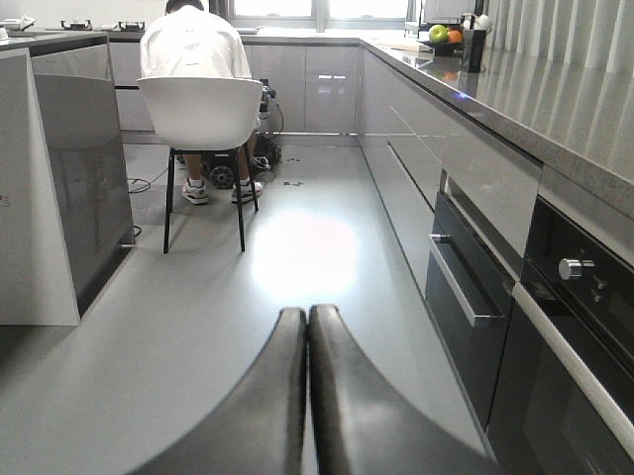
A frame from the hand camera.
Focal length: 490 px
From this vantage point, how far off is the fruit bowl near (442, 38)? -> Around 2.17 m.
What's the distance to the dark grey cabinet near (84, 188) from the camera position? -> Estimated at 1.75 m.
Compare the depth of the surface at (175, 219) and the white chair near (198, 108); which is closer to the camera? -> The white chair near (198, 108) is nearer.
Say the depth of the surface at (25, 433). -> I'd say 1.26 m.
Distance from camera: which is greater, the surface at (394, 217) or the surface at (364, 97)? -> The surface at (364, 97) is the more distant one.
Tell me the distance from the viewpoint to the surface at (202, 203). -> 2.78 m or so.
